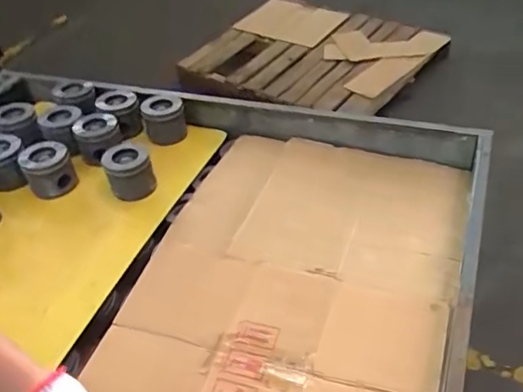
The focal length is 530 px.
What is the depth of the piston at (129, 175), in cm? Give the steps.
Endpoints: (118, 144), (142, 199)
Physical span ≈ 11.2 cm
Span in pixels = √((142 − 118)² + (199 − 144)²) = 60 px
Distance from the camera = focal length × physical span ÷ span in pixels = 530 × 11.2 ÷ 60 = 98.9 cm
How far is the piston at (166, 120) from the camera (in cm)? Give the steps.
Endpoints: (163, 94), (163, 145)
Physical span ≈ 10.9 cm
Span in pixels = 145 − 94 = 51 px
Distance from the camera = focal length × physical span ÷ span in pixels = 530 × 10.9 ÷ 51 = 113.3 cm
